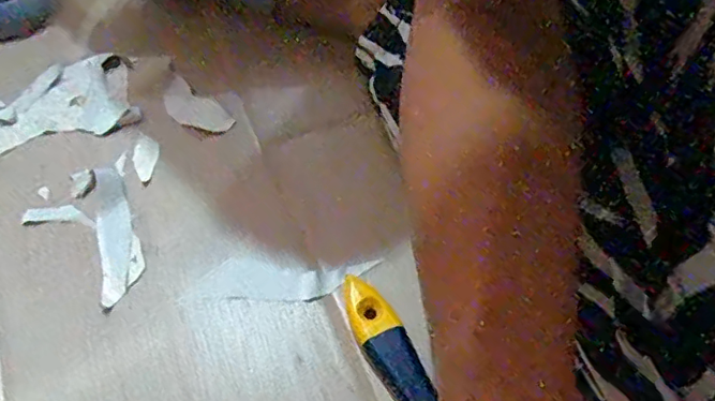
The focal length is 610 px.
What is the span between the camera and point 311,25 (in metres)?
0.449

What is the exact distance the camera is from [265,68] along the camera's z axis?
1.516ft

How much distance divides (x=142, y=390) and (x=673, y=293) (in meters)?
0.288

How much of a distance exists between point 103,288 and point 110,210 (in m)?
0.062

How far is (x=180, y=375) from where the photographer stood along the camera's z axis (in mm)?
355

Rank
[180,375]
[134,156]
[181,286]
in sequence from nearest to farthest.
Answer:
[180,375], [181,286], [134,156]

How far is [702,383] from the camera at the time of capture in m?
0.271

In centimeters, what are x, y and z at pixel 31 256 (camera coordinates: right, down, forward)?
(-22.3, 3.8, 39.8)

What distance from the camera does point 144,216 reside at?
41.2 cm

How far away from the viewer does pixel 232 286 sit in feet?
1.275

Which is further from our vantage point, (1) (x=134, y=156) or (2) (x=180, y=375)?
(1) (x=134, y=156)

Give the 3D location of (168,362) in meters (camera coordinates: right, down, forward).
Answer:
(-0.116, 0.099, 0.361)

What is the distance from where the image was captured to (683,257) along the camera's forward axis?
0.289 meters

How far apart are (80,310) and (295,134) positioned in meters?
0.192

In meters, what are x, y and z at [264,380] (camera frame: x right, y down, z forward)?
(-0.056, 0.106, 0.354)

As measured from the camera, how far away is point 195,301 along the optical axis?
384 mm

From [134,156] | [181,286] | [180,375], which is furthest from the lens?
[134,156]

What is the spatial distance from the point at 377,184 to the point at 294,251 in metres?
0.072

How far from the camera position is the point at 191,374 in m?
0.355

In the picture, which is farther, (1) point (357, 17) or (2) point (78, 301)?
(1) point (357, 17)

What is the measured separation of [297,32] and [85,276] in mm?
231

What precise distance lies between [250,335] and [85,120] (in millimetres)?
222

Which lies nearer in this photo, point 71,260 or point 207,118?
point 71,260
